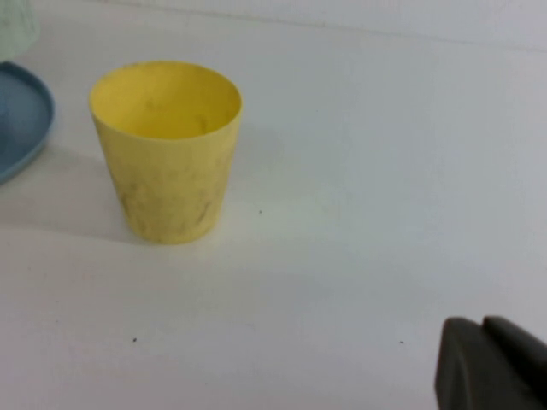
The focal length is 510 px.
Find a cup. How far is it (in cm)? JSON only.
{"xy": [167, 154], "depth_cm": 24.8}
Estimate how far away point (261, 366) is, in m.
0.255
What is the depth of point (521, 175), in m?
0.391
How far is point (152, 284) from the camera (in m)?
0.285
